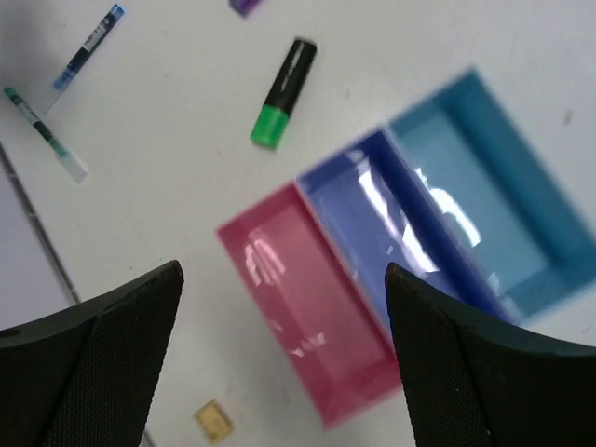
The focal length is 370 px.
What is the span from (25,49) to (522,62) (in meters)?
0.515

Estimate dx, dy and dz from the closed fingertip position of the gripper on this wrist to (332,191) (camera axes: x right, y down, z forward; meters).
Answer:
(0.038, -0.051, 0.184)

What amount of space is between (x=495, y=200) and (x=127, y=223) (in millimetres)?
351

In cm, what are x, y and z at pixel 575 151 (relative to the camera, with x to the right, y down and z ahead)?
(23.2, -6.5, 30.3)

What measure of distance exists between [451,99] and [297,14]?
17.2 cm

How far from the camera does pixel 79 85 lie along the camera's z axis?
0.393 m

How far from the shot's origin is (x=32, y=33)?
0.407 metres

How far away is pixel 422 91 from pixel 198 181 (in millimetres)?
227

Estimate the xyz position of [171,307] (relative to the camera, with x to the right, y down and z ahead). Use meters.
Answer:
(-0.043, 0.027, 0.124)

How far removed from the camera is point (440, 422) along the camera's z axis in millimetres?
80

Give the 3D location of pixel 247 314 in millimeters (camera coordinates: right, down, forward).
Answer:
(-48, 81, 346)

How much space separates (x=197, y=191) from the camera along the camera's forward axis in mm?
361

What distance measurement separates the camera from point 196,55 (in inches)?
14.53

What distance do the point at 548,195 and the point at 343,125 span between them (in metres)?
0.174

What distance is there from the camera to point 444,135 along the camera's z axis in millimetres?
318

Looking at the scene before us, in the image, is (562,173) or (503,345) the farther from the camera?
(562,173)

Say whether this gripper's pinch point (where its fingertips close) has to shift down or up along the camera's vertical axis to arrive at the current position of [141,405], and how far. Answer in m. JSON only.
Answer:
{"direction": "down", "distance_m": 0.033}

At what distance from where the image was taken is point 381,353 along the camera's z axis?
318mm

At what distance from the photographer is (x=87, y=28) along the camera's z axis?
39.5 cm

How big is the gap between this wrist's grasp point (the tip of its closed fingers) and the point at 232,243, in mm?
158

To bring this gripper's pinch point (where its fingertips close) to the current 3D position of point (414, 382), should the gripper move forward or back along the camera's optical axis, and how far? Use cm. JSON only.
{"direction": "back", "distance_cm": 5.2}

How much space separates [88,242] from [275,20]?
0.297 m

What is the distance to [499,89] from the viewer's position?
0.316m

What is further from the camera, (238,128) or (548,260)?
(238,128)

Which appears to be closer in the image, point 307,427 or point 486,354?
point 486,354

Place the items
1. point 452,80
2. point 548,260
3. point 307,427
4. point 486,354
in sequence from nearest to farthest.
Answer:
point 486,354 → point 452,80 → point 548,260 → point 307,427

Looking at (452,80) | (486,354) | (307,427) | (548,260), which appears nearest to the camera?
(486,354)
